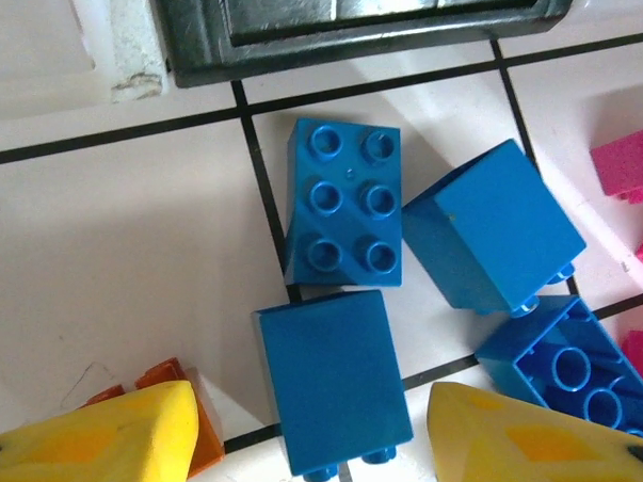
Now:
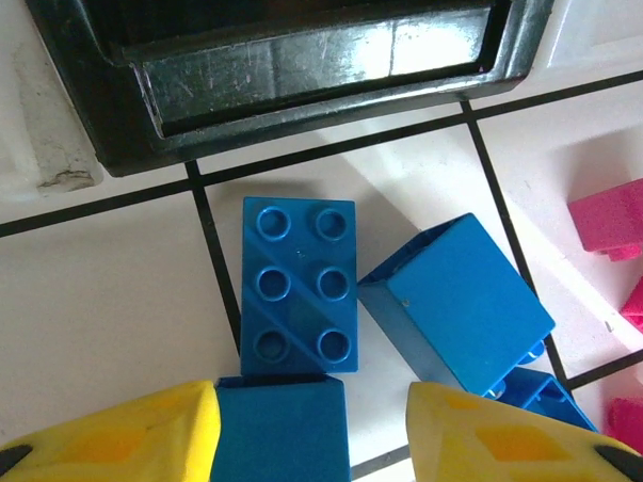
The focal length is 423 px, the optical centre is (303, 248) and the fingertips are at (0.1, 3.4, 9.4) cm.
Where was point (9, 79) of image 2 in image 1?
out of view
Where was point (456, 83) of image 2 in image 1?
[500, 17]
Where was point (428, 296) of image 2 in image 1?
[472, 213]
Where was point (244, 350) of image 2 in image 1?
[297, 261]
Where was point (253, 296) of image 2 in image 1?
[306, 210]
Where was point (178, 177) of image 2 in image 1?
[227, 105]
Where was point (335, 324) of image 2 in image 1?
[382, 239]
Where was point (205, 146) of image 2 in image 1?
[268, 61]
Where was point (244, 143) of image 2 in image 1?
[303, 63]
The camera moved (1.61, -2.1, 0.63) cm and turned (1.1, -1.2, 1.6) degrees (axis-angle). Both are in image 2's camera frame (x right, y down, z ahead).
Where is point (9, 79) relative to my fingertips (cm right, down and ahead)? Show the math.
Same point in image 1: out of view, so can't triangulate
Depth by eye ≈ 8.0 cm
Right of the camera = (x - centre x) · depth / focal length = (9 - 303) · 8.0 / 423 = -5.6 cm
Down from the camera = (y - centre y) · depth / focal length = (79 - 248) · 8.0 / 423 = -3.2 cm
From the fingertips = (right, down, depth) - fingertips = (-5.6, -3.2, 8.0) - (0.1, 3.4, 9.4) = (-5.7, -6.6, -1.4) cm
Between the fingers? no
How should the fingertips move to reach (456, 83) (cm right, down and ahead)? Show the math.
Same point in image 1: (500, 17)
Lens distortion: small
Corrected for the turn = (500, 17) rotated by (-1.1, 1.2, -1.6) degrees = (502, 20)
Parallax in y = 20 - 83 = -63 px
Pixels from centre = 20 - 248 = -228 px
Depth = (focal length · move down - pixels from centre · move ahead) / parallax = (423 · (-2.1) - (-228) · 0.63) / (-63) = (-888.3 - (-143.64)) / (-63) = -744.66 / (-63) = 11.8 cm
Right of the camera = (x - centre x) · depth / focal length = (456 - 303) · 11.8 / 423 = 4.3 cm
Down from the camera = (y - centre y) · depth / focal length = (83 - 248) · 11.8 / 423 = -4.6 cm
From the fingertips = (right, down, depth) - fingertips = (4.3, -4.6, 11.8) - (0.1, 3.4, 9.4) = (4.2, -8.0, 2.4) cm
Between the fingers? no
